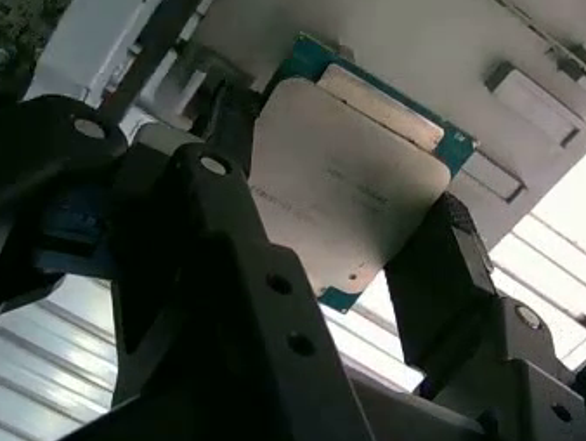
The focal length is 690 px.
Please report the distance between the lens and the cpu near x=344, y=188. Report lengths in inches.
Close to 5.8 in.
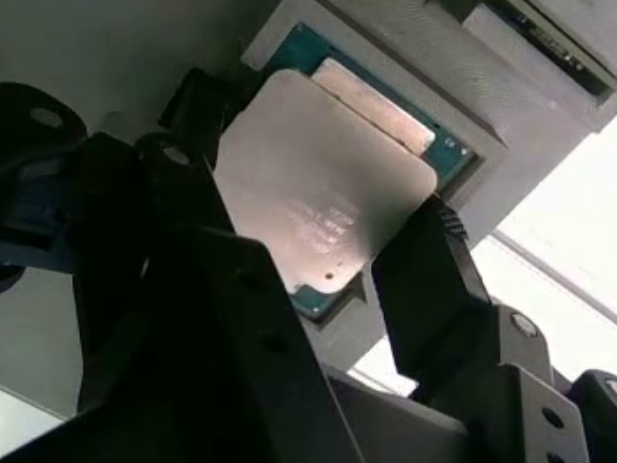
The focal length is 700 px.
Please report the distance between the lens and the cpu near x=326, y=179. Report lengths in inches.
Close to 5.7 in.
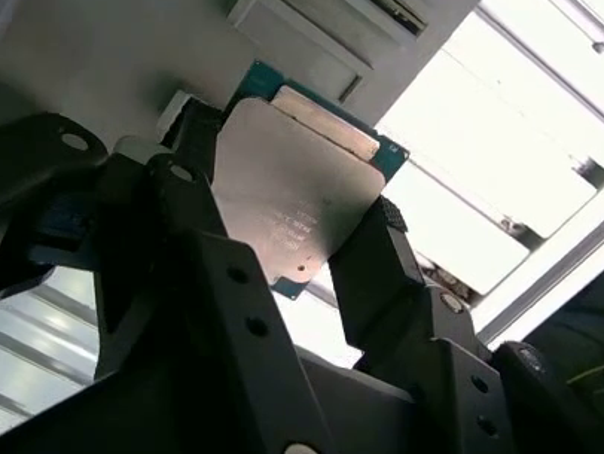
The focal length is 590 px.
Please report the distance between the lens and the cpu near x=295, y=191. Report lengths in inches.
Close to 5.8 in.
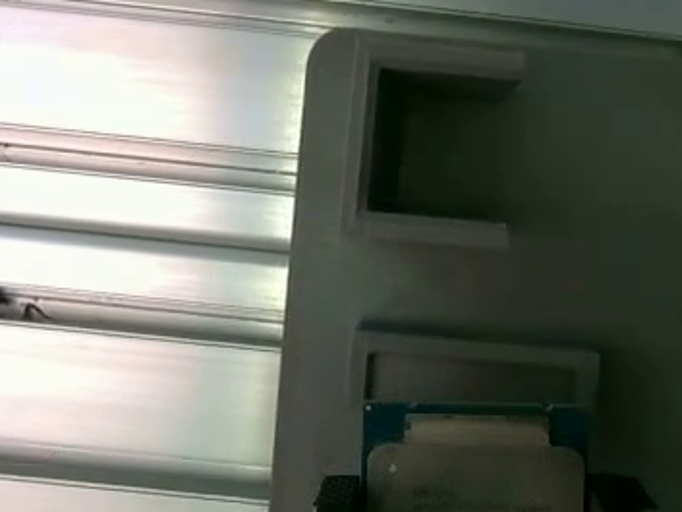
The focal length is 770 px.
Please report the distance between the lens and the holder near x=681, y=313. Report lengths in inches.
Close to 7.2 in.
